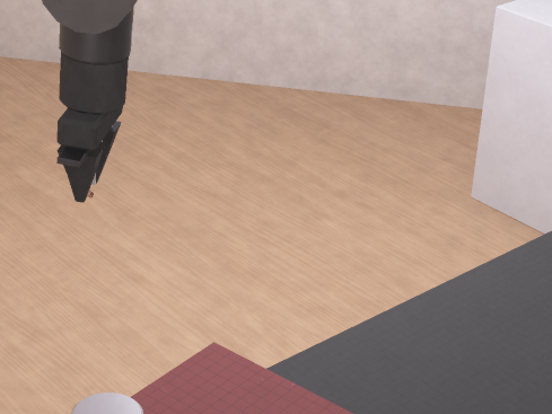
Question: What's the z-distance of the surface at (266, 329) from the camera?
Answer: 8.9 feet from the camera.

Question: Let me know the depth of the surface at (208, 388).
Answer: Its depth is about 4.2 feet.

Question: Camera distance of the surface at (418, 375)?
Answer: I'd estimate 4.4 feet.

